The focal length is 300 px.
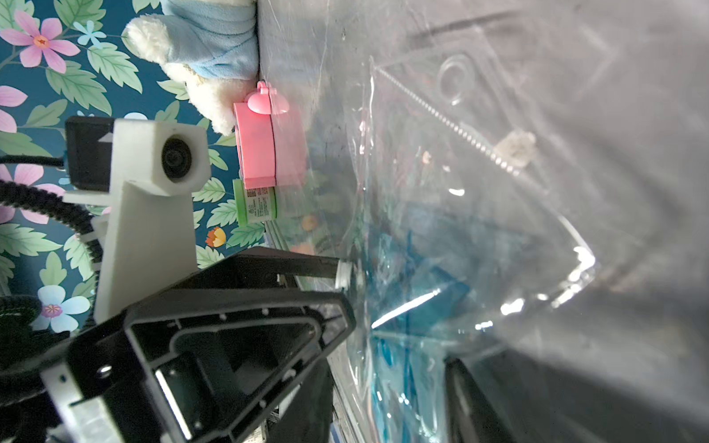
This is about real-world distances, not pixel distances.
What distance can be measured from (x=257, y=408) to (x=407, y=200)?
10.9 cm

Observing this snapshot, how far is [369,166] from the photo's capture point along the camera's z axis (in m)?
0.145

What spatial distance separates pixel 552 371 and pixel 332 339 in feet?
0.296

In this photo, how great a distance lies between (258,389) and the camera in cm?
13.9

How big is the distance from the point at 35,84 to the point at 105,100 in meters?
0.072

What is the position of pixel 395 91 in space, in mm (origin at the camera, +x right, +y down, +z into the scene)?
(17, -49, 116)

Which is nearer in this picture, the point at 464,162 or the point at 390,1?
the point at 464,162

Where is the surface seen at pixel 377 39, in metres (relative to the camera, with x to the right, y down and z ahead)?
(0.010, -0.072, 0.122)

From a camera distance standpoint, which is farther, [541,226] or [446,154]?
[446,154]

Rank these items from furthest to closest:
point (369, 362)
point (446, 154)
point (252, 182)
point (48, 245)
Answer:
point (48, 245) → point (252, 182) → point (369, 362) → point (446, 154)

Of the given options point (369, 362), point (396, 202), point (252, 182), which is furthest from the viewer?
point (252, 182)

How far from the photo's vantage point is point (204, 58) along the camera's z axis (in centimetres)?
36.6

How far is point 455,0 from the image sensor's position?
0.263 ft

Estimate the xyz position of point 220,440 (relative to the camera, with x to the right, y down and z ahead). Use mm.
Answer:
(-55, 83, 132)

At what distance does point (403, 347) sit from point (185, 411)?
9.0 centimetres

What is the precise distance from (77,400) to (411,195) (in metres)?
0.140

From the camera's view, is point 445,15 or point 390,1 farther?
point 390,1

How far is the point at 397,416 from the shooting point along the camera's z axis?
0.154m

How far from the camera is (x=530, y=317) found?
7.4 cm

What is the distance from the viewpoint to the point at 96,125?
13.6 cm

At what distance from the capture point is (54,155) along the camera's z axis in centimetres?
47.4

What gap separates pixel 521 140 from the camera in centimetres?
6.8

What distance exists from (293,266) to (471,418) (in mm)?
125
